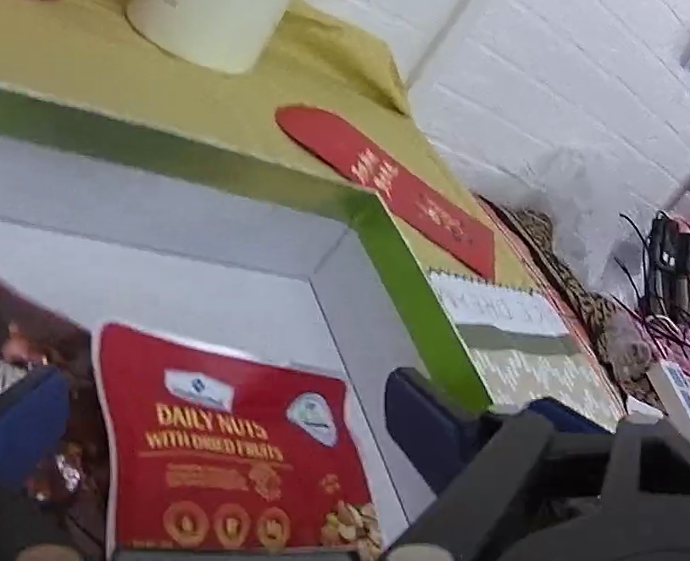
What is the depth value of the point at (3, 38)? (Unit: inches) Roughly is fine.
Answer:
Maybe 14 inches.
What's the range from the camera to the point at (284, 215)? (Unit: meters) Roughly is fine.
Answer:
The point at (284, 215) sits about 0.32 meters away.
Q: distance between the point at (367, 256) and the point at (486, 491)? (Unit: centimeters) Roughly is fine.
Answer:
It's about 25 centimeters.
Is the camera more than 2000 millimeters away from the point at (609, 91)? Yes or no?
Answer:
no
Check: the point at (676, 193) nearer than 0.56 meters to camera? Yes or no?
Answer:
no
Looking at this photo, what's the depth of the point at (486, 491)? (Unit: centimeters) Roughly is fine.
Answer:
It's 8 centimeters away.
